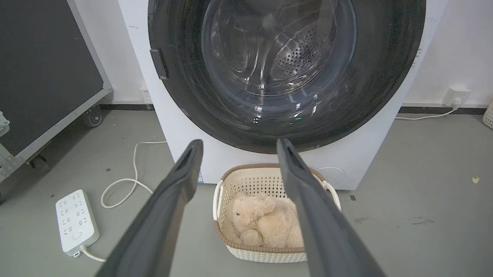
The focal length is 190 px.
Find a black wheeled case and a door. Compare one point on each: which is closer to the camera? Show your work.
Black wheeled case: at (42, 73), depth ~ 74.3 cm
Door: at (369, 88), depth ~ 36.4 cm
Depths: 36.4 < 74.3
Closer to the camera: door
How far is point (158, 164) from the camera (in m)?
0.82
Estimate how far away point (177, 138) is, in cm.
55.7
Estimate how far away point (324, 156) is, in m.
0.55
